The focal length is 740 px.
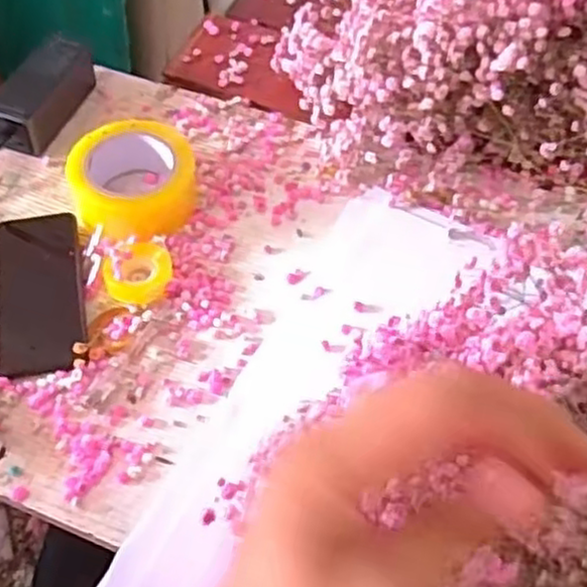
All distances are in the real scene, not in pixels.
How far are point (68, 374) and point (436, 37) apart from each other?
43.6 centimetres

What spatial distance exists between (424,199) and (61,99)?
0.379m

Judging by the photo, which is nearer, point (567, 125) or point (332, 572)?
point (332, 572)

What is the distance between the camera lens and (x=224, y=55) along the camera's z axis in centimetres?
86.6

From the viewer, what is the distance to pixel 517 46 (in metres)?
0.687

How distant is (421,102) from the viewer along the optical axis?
2.289 feet

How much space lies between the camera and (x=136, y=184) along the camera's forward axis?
74.3cm

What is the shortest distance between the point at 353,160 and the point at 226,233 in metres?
0.143

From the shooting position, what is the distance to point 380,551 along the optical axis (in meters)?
0.197

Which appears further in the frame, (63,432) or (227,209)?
(227,209)

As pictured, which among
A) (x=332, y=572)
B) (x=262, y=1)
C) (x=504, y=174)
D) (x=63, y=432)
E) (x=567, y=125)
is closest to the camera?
(x=332, y=572)

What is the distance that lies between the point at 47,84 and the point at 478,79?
412 mm

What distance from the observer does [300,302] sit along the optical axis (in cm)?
65.3

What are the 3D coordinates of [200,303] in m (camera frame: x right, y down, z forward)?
(-0.082, 0.010, 0.644)

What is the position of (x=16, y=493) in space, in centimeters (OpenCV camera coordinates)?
(-20.9, 15.1, 53.3)

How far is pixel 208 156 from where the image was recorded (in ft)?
2.490

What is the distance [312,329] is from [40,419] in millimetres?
235

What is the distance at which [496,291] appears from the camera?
21.11 inches

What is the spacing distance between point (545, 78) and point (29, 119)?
48.2 centimetres

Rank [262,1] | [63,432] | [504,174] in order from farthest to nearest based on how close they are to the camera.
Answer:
[262,1], [504,174], [63,432]

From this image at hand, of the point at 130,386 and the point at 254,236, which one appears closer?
the point at 130,386

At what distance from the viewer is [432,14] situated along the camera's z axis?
709mm

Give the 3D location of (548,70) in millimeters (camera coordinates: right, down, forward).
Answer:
(225, -197, 712)
